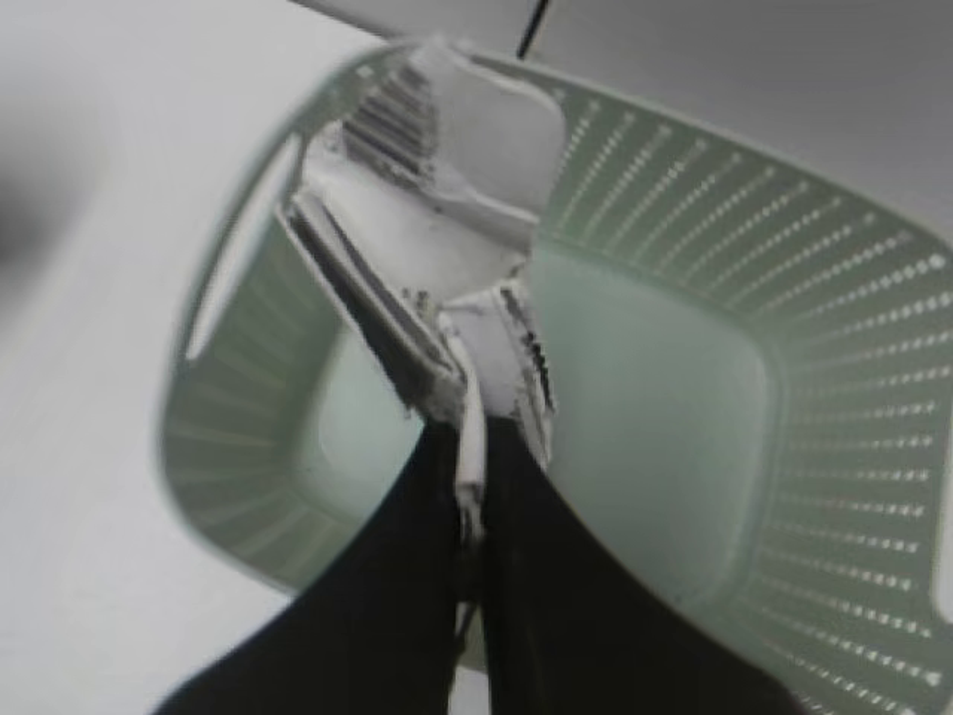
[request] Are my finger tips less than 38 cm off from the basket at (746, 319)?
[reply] yes
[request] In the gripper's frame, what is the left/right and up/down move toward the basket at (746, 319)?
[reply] right: 9.6 cm, down: 2.7 cm
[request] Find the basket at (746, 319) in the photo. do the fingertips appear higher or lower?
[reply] lower
